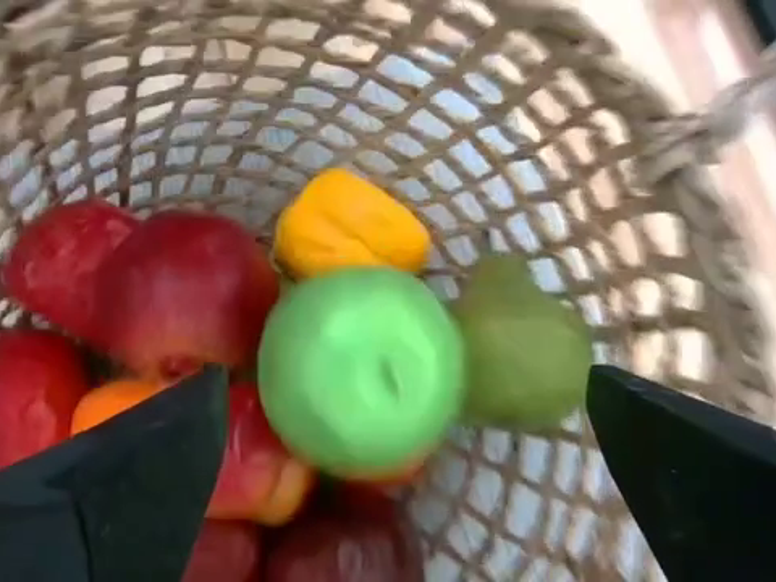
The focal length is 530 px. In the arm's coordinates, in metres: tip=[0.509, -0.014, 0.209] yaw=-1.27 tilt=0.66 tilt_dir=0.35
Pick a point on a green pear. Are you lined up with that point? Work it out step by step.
Green pear: at (521, 350)
Going straight down, the gripper lands at: (408, 412)
Error right in the image: about 0.046 m
Error up in the image: about 0.027 m
Image right, in the arm's axes = (cos(yaw), sin(yaw)) = (cos(-1.27), sin(-1.27)) = (0.296, -0.955)
Image up, in the arm's axes = (-sin(yaw), cos(yaw)) = (0.955, 0.296)
Move = error right * image right + error up * image up = 0.046 * (0.296, -0.955) + 0.027 * (0.955, 0.296) = (0.039, -0.036) m
Target = tip + move = (0.509, -0.014) + (0.039, -0.036) = (0.548, -0.050) m
Length of the move = sqrt(0.039^2 + (-0.036)^2) = 0.053 m
Lined up (within 0.02 m)? 0.053 >= 0.02, so no
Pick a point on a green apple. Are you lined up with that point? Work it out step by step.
Green apple: at (359, 372)
Going straight down, the gripper lands at: (408, 412)
Error right in the image: about -0.017 m
Error up in the image: about 0.014 m
Image right, in the arm's axes = (cos(yaw), sin(yaw)) = (cos(-1.27), sin(-1.27)) = (0.296, -0.955)
Image up, in the arm's axes = (-sin(yaw), cos(yaw)) = (0.955, 0.296)
Move = error right * image right + error up * image up = -0.017 * (0.296, -0.955) + 0.014 * (0.955, 0.296) = (0.008, 0.020) m
Target = tip + move = (0.509, -0.014) + (0.008, 0.020) = (0.517, 0.006) m
Length of the move = sqrt(0.008^2 + 0.020^2) = 0.022 m
Lined up (within 0.02 m)? 0.022 >= 0.02, so no
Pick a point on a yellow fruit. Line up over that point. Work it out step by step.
Yellow fruit: at (346, 225)
Going straight down, the gripper lands at: (408, 412)
Error right in the image: about -0.026 m
Error up in the image: about 0.089 m
Image right, in the arm's axes = (cos(yaw), sin(yaw)) = (cos(-1.27), sin(-1.27)) = (0.296, -0.955)
Image up, in the arm's axes = (-sin(yaw), cos(yaw)) = (0.955, 0.296)
Move = error right * image right + error up * image up = -0.026 * (0.296, -0.955) + 0.089 * (0.955, 0.296) = (0.077, 0.051) m
Target = tip + move = (0.509, -0.014) + (0.077, 0.051) = (0.586, 0.037) m
Length of the move = sqrt(0.077^2 + 0.051^2) = 0.092 m
Lined up to begin with (within 0.02 m)? 0.092 >= 0.02, so no
